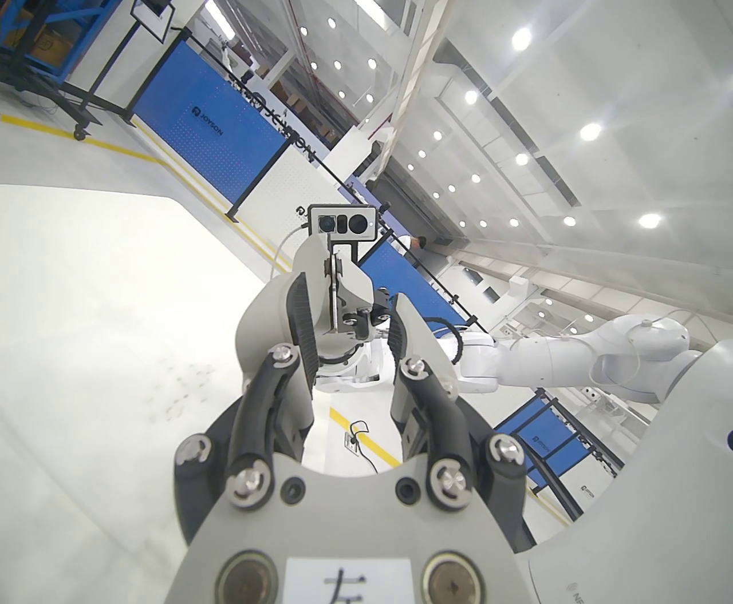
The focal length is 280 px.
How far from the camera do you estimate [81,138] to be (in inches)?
69.80

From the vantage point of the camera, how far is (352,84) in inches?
240.74

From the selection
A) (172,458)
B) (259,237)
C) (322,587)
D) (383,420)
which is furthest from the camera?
(259,237)

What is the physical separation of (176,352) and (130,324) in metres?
0.06

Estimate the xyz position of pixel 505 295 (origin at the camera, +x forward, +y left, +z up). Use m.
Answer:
(5.983, -3.295, 0.146)

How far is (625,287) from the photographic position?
448.1 centimetres

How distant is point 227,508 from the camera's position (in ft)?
0.18

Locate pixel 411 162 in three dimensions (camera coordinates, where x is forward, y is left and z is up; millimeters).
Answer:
(6737, -1378, 3479)

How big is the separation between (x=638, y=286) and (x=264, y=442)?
6242 millimetres

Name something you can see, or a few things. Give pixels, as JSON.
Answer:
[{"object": "thin metal key", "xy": [334, 302]}]

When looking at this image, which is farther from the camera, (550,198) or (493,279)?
(493,279)

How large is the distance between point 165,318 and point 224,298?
0.529 ft

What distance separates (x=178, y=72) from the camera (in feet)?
8.23

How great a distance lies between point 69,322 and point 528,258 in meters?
7.16

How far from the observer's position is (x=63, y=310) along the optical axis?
27.4 centimetres

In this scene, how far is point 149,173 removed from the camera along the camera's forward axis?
2.24 meters

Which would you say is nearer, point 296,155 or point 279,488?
point 279,488

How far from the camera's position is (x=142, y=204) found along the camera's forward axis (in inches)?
21.23
